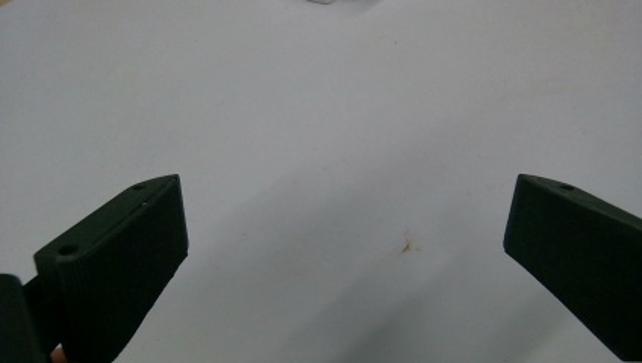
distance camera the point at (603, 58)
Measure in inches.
about 6.8 inches
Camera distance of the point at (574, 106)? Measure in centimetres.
about 16.3 centimetres
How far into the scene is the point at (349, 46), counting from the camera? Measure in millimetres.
about 210 millimetres
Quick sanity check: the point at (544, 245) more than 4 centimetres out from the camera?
yep
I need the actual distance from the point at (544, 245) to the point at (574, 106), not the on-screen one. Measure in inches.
about 4.8 inches
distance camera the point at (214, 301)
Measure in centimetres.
about 14.9 centimetres
